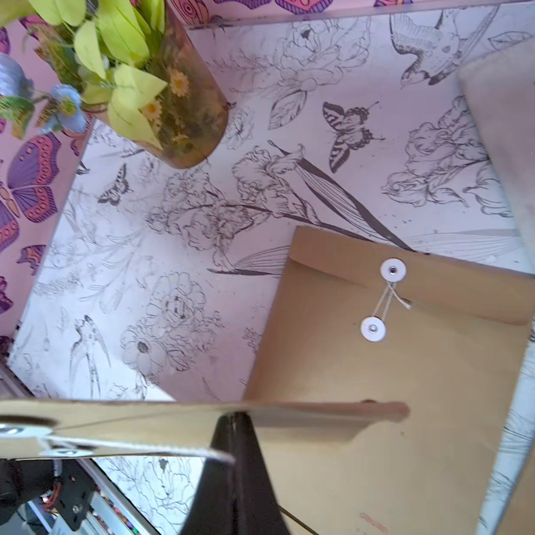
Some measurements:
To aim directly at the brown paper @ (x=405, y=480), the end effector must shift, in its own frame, down.
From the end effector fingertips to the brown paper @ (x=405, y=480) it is 30.0 centimetres.
